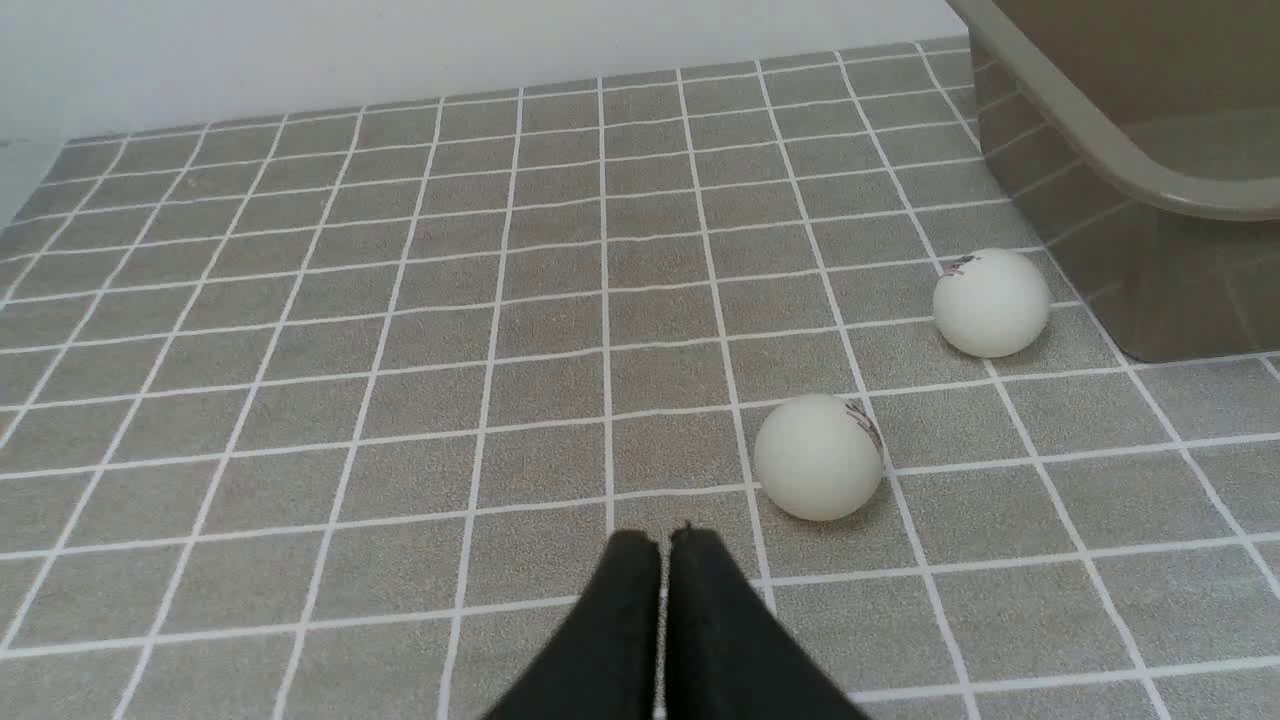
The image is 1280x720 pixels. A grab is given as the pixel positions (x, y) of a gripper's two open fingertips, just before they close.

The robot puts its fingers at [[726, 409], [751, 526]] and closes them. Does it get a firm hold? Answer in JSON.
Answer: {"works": false, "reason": "slips"}

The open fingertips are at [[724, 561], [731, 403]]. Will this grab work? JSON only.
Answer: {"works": false, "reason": "slips"}

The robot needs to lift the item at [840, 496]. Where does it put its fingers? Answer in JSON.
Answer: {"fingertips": [[734, 492], [899, 468]]}

